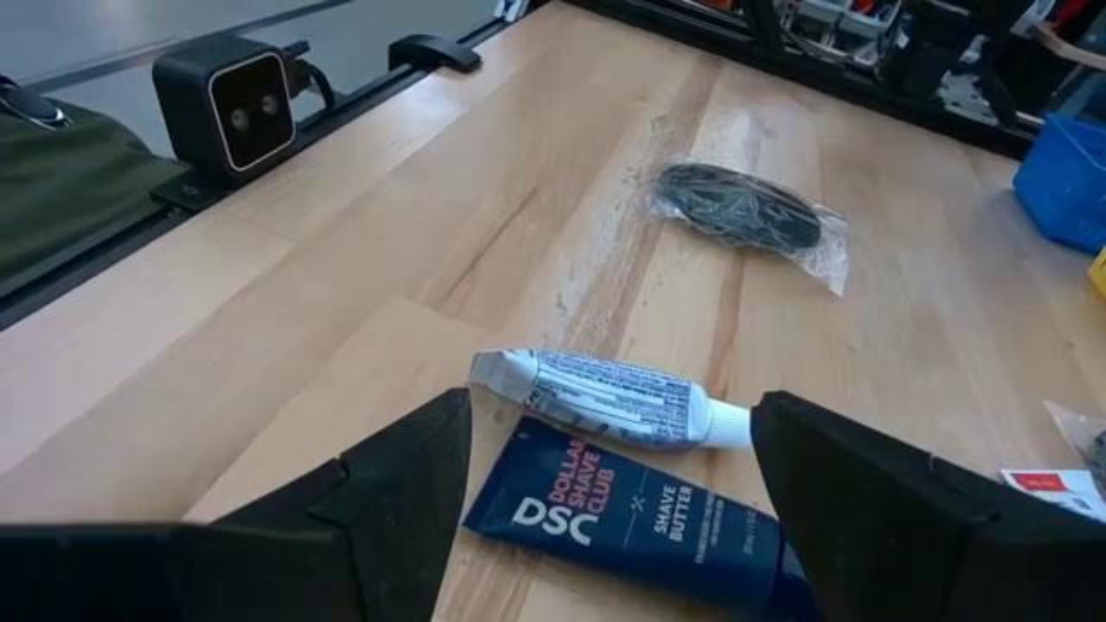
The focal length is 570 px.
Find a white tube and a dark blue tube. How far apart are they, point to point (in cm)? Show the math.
White tube: pixel (624, 399), depth ≈ 18.0 cm
Dark blue tube: pixel (574, 501), depth ≈ 15.9 cm
Gap in the image plane ≈ 3.0 cm
Depth gap = 18.0 - 15.9 = 2.1 cm
Straight-line distance = sqrt(gap in the image plane^2 + depth gap^2) = sqrt(3.0^2 + 2.1^2) = 3.7 cm
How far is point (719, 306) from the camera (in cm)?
25.9
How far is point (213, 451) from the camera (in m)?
0.161
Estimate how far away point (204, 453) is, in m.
0.160
